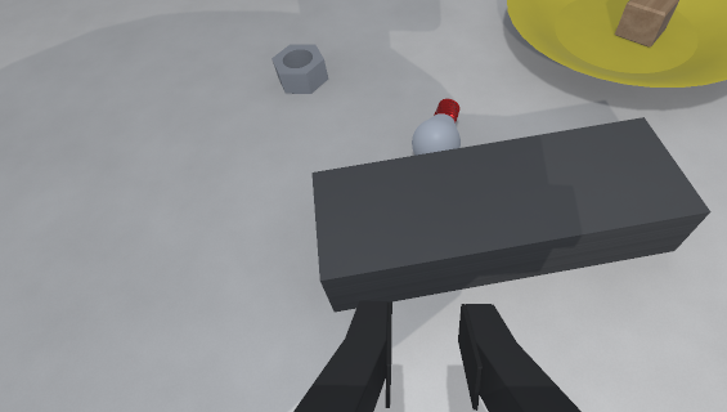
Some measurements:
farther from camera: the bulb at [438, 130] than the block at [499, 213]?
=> yes
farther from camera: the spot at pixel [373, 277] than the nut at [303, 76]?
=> no
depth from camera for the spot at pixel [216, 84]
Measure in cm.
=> 32.9 cm
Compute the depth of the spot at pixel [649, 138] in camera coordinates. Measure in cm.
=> 21.1 cm
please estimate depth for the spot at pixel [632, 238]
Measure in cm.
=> 19.5 cm
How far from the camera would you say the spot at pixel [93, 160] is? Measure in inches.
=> 11.7 in
